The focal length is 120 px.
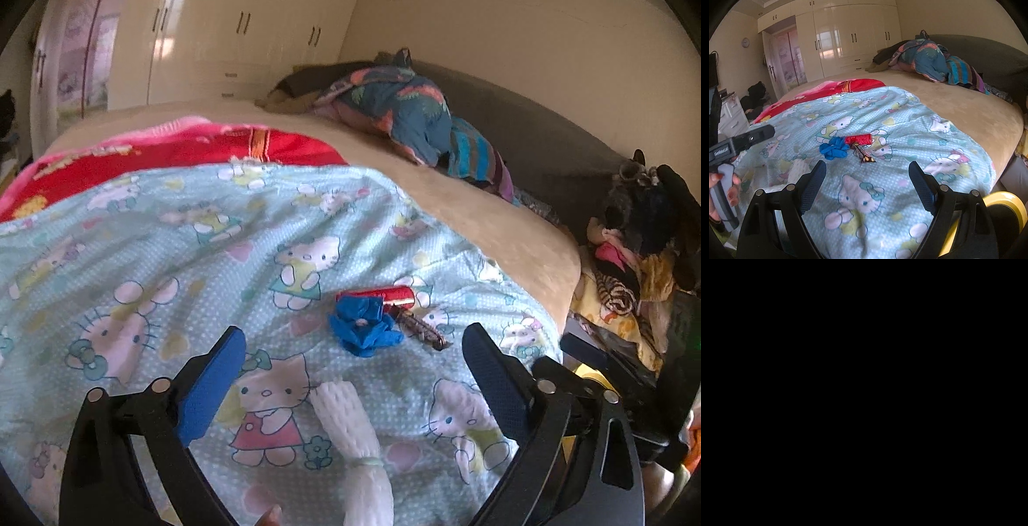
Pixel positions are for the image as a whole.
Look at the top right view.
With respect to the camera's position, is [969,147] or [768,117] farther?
[768,117]

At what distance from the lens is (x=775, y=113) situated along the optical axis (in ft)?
1.811

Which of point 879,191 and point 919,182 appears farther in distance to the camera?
point 879,191

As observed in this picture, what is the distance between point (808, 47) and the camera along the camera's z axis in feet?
6.289

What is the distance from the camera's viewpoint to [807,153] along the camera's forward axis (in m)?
0.313

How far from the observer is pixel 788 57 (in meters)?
2.418

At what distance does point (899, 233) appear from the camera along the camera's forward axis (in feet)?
0.414

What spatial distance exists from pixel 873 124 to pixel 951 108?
38.6cm

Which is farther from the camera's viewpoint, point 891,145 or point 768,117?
point 768,117

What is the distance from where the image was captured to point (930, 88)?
70.3 cm

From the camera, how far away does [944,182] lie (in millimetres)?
182

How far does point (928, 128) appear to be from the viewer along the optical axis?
1.022 ft

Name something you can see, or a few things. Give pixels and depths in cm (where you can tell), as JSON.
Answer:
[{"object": "round wall clock", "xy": [745, 42]}, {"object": "beige bed cover", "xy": [968, 104], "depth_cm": 47.0}, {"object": "grey headboard", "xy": [988, 52]}, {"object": "blue glove", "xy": [834, 148], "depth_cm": 26.0}, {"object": "red blanket", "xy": [837, 89], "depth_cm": 69.4}]

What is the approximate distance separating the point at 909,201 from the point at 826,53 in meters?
2.799

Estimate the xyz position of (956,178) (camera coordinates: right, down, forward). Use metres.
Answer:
(0.172, 0.092, 0.176)

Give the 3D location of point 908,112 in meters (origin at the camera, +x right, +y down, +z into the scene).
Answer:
(0.128, -0.060, 0.369)

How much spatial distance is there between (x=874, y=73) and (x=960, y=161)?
1.337m

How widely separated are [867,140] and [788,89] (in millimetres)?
3716
